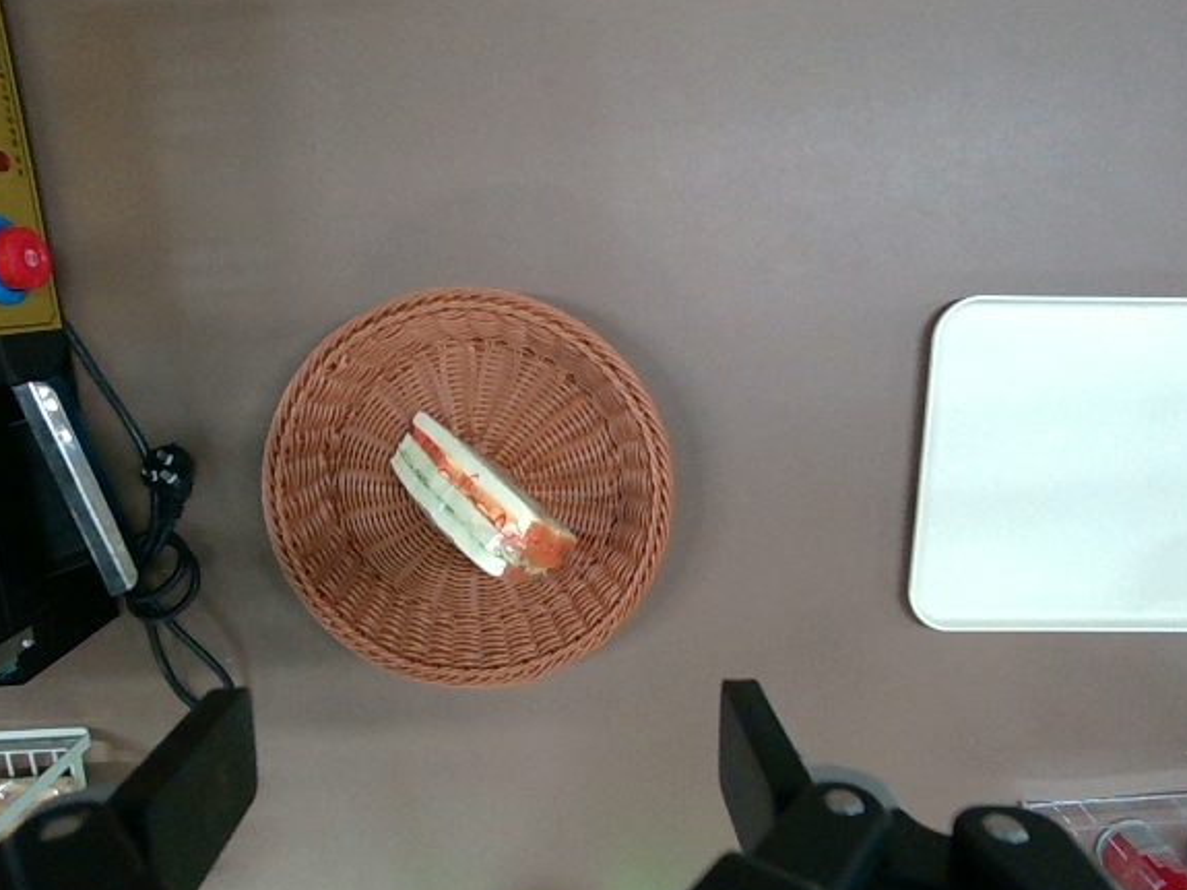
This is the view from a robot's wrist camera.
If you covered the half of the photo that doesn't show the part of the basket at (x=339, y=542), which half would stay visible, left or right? Left
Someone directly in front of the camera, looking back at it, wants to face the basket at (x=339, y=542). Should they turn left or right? Right
